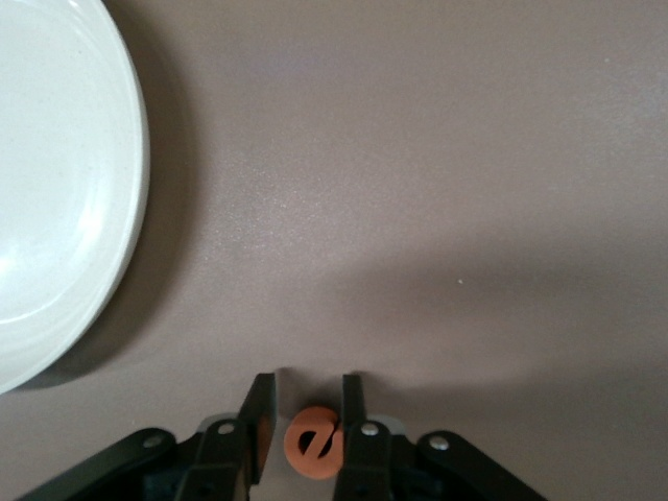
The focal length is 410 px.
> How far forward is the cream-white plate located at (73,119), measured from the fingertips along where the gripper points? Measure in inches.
1.0 inches
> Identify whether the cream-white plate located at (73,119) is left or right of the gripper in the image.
left
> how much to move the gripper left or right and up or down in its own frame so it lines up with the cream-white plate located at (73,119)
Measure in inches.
4.1 inches to the left, then 4.6 inches up
